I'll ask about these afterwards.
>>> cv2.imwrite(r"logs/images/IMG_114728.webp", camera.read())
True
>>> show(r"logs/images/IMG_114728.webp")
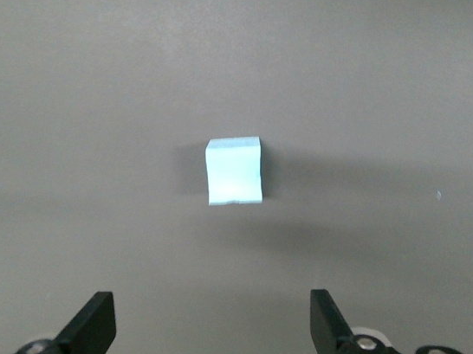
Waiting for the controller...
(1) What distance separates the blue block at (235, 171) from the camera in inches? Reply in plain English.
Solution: It's roughly 14.9in from the lens.
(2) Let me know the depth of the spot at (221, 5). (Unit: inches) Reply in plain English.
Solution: The depth is 14.5in.
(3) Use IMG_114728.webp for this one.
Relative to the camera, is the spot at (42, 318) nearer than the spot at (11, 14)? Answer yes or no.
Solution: no
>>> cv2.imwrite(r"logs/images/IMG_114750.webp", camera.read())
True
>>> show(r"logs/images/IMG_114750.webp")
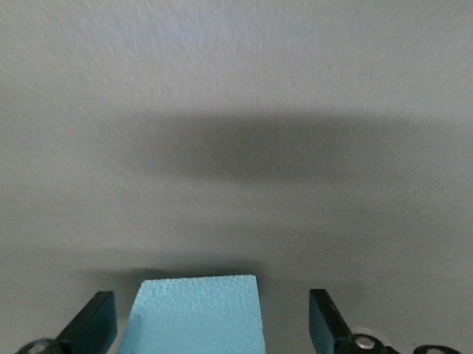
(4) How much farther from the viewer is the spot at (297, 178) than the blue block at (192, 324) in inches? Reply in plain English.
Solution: Roughly 0.9in.
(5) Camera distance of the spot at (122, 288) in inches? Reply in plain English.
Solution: Approximately 6.8in.
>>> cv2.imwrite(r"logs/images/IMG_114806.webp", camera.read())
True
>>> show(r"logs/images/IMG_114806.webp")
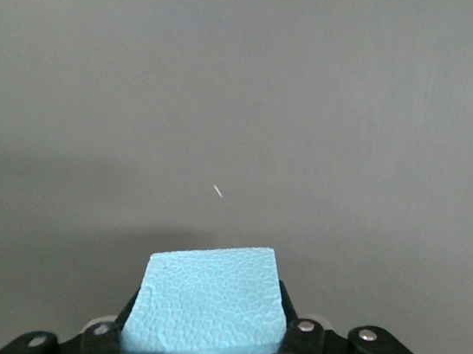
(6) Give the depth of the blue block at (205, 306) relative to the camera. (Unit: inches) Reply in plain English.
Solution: The depth is 4.9in.
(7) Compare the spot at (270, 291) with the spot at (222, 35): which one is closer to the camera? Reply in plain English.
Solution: The spot at (270, 291) is closer.
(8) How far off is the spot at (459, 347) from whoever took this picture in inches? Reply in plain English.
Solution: Somewhere near 9.5in.
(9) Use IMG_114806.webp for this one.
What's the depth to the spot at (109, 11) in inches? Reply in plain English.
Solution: Looks like 7.7in.
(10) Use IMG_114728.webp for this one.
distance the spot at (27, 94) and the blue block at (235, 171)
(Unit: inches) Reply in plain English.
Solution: Just about 10.6in.
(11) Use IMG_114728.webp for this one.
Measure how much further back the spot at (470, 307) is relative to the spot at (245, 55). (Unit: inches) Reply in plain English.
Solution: Estimated 2.8in.
